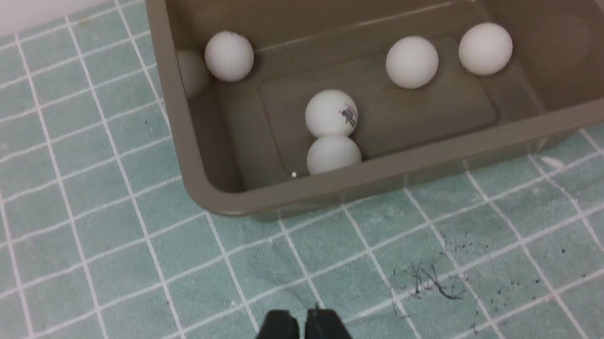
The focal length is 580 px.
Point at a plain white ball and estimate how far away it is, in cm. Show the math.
Position in the image: (486, 44)
Edges: (467, 31), (503, 67)
Size in pixels = sqrt((503 - 467)**2 + (67 - 31)**2) = 51 px
Real size ~ 3.9 cm
Distance from the camera = focal length * real size / size in pixels = 580 * 3.9 / 51 = 44.4 cm
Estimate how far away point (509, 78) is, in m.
0.461
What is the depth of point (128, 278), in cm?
40.8
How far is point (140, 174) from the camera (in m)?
0.448
